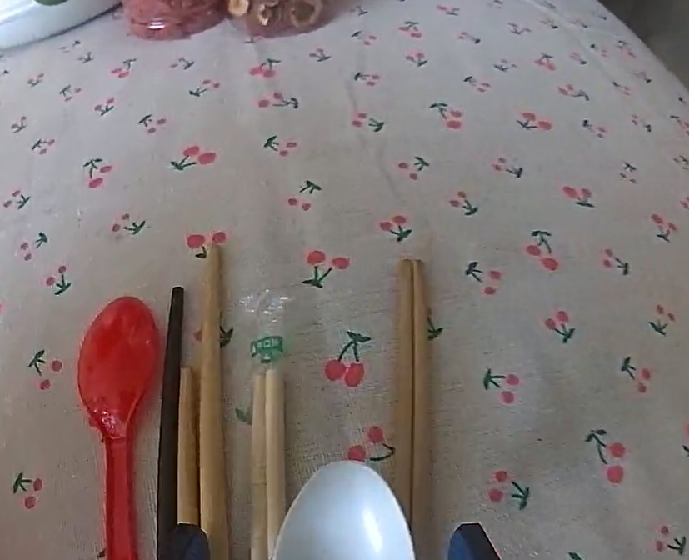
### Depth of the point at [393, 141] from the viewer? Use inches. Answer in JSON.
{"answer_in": 8.2}

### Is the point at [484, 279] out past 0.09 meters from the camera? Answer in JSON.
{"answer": true}

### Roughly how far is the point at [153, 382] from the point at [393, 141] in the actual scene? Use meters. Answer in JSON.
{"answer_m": 0.133}

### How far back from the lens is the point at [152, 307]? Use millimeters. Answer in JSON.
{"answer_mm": 160}

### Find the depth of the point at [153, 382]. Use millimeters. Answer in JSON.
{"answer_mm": 145}

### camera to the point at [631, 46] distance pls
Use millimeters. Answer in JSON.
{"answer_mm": 292}

